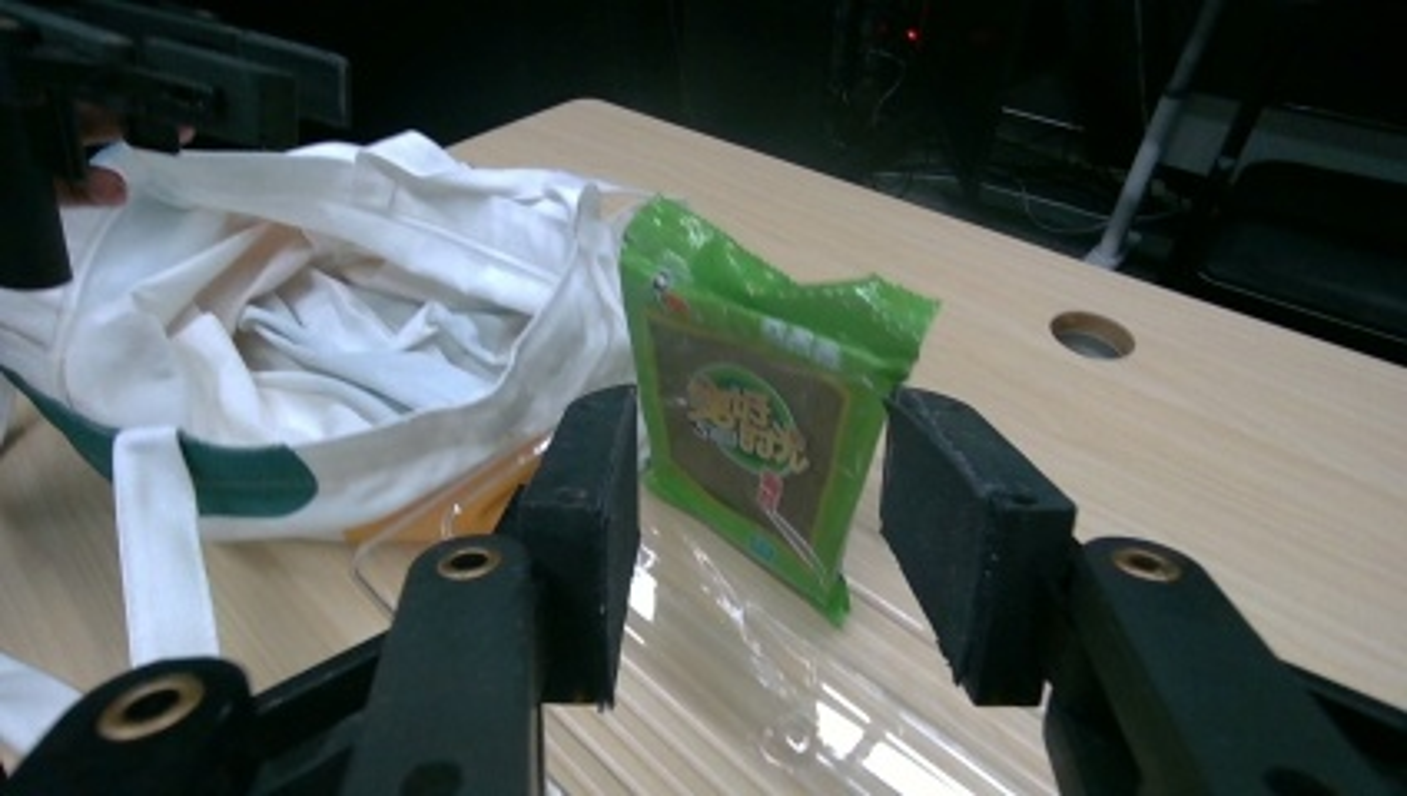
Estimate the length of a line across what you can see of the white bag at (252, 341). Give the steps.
Actual size ≈ 24.2 cm
Endpoints: (84, 452), (517, 169)
Apparent size = √((517 - 84)² + (452 - 169)²) = 517 px
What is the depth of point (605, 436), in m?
0.09
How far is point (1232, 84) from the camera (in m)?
1.31
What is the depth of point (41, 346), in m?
0.34
